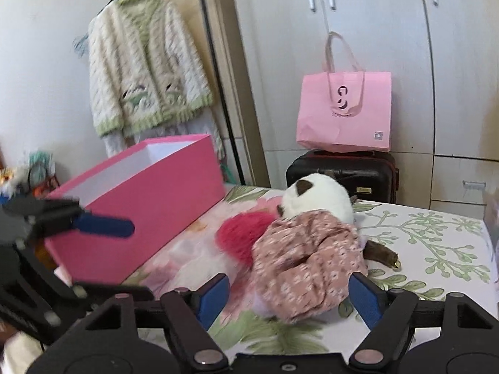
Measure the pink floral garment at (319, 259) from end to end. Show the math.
Real span: about 8.4 cm
Edge pixels: (253, 281), (360, 246)
Span in the image = sqrt((360 - 253)^2 + (281 - 246)^2) = 113 px
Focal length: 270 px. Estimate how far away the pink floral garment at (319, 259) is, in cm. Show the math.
Depth = focal length * real span / span in the image = 270 * 8.4 / 113 = 20.1 cm
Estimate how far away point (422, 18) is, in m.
0.625
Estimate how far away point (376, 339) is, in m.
0.063
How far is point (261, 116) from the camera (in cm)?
107.0
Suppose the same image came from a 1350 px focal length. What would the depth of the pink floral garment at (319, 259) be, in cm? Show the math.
Depth = focal length * real span / span in the image = 1350 * 8.4 / 113 = 100.4 cm
